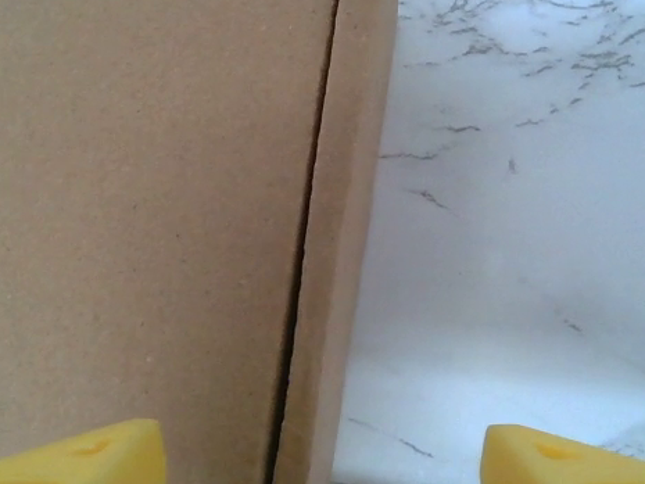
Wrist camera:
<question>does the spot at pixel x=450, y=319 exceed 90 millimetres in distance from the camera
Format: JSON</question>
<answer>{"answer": true}</answer>
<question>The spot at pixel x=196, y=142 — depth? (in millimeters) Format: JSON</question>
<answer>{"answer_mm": 114}</answer>
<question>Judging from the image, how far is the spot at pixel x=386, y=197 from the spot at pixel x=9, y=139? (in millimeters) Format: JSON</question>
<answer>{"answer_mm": 96}</answer>
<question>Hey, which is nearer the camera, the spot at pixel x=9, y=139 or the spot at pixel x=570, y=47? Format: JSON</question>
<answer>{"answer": "spot at pixel x=9, y=139"}</answer>
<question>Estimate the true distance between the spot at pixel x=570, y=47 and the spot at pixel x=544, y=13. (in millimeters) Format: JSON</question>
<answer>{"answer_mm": 12}</answer>
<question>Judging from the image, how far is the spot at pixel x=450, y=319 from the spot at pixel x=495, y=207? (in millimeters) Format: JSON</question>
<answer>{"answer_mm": 34}</answer>
